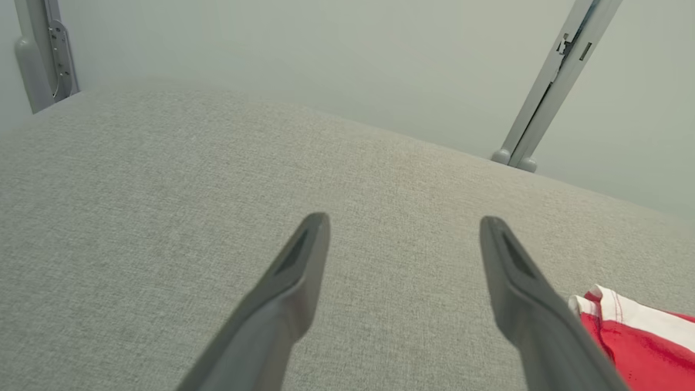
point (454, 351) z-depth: 9.3 inches.
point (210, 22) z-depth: 31.0 inches.
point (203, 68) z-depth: 33.3 inches.
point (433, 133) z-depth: 32.8 inches.
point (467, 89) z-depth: 30.1 inches.
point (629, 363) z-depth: 9.6 inches.
